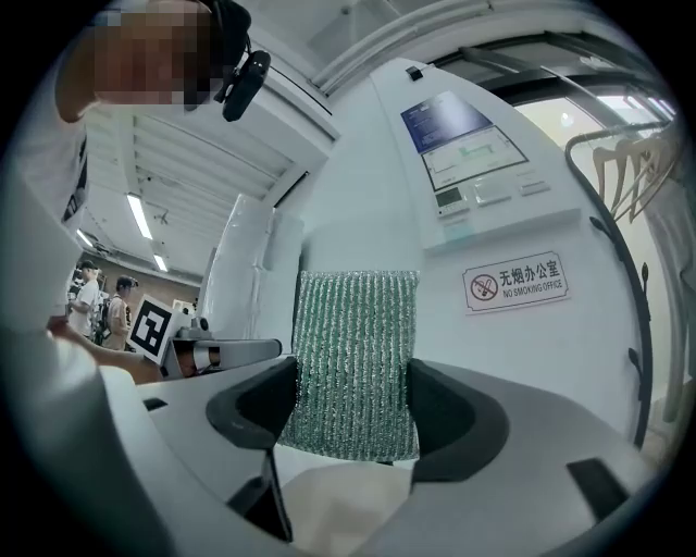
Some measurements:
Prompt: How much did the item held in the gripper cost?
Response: Can't tell from the photo.

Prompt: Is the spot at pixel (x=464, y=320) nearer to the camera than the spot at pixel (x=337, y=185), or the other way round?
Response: The spot at pixel (x=464, y=320)

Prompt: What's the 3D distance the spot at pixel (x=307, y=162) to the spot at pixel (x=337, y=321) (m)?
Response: About 1.430 m

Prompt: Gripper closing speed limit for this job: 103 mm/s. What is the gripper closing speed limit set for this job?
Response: 103 mm/s

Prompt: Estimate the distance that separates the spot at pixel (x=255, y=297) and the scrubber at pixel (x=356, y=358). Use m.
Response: About 0.612 m

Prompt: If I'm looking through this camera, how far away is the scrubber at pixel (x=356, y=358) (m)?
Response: About 0.086 m

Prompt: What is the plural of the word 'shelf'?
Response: The plural of 'shelf' is 'shelves'.

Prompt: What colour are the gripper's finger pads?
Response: The gripper's finger pads are black.

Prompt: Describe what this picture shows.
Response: A gripper holds a shiny ridged scrubbing pad in a bright indoor space, with a sign on a white surface ahead and people in the background.

